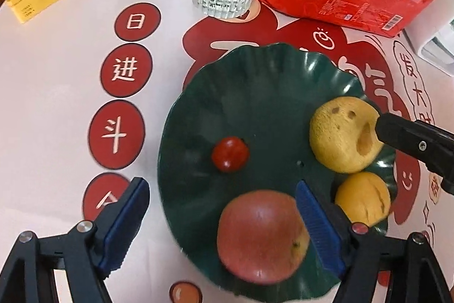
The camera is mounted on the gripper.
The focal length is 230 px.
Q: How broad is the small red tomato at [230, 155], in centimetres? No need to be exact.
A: 3 cm
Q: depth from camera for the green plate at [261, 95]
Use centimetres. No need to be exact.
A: 21 cm
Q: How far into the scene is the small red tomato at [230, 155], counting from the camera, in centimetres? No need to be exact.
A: 17 cm
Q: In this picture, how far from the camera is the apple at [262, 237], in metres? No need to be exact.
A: 0.12 m
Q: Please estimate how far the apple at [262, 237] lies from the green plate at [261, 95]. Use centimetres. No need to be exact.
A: 13 cm
